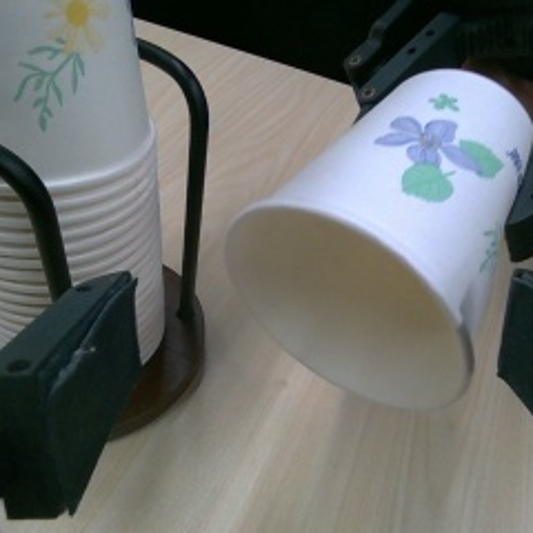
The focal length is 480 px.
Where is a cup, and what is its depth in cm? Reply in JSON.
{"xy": [363, 249], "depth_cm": 9.8}
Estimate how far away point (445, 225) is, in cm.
10.3
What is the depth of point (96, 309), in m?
0.08
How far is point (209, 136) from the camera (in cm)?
39.8
